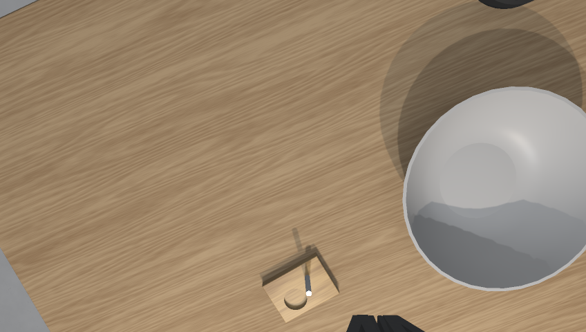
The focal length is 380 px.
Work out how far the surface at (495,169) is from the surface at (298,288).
About 9.3in
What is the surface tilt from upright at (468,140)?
About 79°
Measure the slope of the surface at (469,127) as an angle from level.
About 37°
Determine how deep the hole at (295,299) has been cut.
About 0.2in
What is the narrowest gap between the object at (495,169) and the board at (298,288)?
About 3.9in
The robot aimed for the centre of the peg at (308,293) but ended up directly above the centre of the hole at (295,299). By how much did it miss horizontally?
About 1.1in
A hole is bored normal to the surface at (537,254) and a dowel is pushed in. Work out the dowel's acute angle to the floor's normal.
About 60°
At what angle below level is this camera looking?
About 80°
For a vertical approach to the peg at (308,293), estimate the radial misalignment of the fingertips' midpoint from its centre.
About 4.9in
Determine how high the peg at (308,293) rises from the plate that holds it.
About 1.3in
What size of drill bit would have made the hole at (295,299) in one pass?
About 1.0in
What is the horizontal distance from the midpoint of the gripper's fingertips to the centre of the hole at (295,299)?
About 5.9in
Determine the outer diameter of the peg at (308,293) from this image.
About 0.2in
